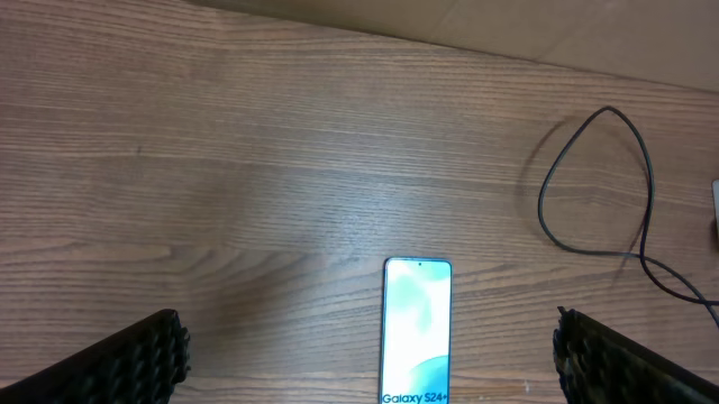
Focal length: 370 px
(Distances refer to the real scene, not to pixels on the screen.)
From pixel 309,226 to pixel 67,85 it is 27.1 cm.
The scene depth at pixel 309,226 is 38.4 cm.
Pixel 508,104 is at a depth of 44.7 cm.
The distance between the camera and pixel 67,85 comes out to 35.1 cm.
